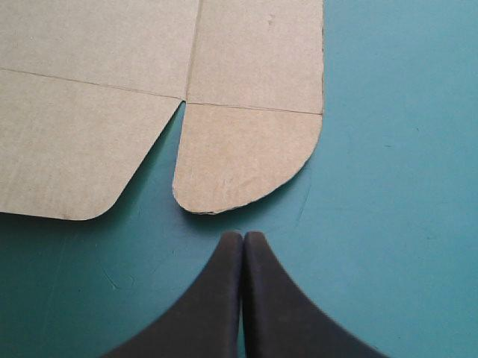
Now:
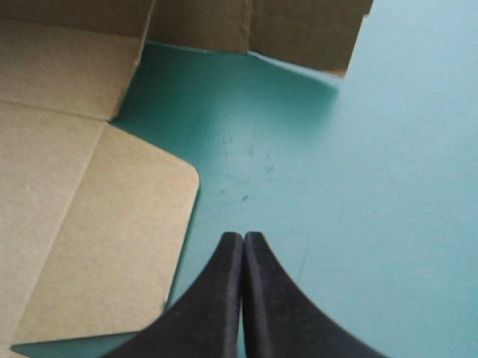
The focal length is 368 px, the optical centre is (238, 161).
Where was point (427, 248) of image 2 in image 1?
[447, 185]
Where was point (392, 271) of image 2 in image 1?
[406, 210]
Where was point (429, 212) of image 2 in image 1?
[451, 145]
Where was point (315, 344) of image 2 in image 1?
on the gripper
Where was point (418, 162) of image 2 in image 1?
[438, 89]
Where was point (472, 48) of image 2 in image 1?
out of view
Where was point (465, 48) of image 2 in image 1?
out of view
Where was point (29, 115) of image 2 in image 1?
out of view
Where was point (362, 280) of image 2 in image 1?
[372, 219]
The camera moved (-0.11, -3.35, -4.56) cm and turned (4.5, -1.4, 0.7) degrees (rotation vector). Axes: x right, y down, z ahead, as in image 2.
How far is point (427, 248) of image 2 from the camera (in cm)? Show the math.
Same point in image 1: (447, 185)
Lens distortion: small
With the camera's turn undone = (447, 185) rotated by (-4.5, 1.4, -0.7) degrees = (461, 212)
Shift in y = 212 - 248 = -36 px
Pixels from centre = 212 - 161 = 51 px
Depth = (focal length * move down - pixels from centre * move ahead) / shift = (368 * (-3.35) - 51 * (-4.56)) / (-36) = (-1232.8 - (-232.56)) / (-36) = -1000.24 / (-36) = 27.8 cm
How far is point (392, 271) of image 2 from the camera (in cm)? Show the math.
Same point in image 1: (406, 210)
Lens distortion: small
With the camera's turn undone = (406, 210) rotated by (-4.5, 1.4, -0.7) degrees = (420, 238)
Shift in y = 238 - 271 = -33 px
Pixels from centre = 238 - 161 = 77 px
Depth = (focal length * move down - pixels from centre * move ahead) / shift = (368 * (-3.35) - 77 * (-4.56)) / (-33) = (-1232.8 - (-351.12)) / (-33) = -881.68 / (-33) = 26.7 cm
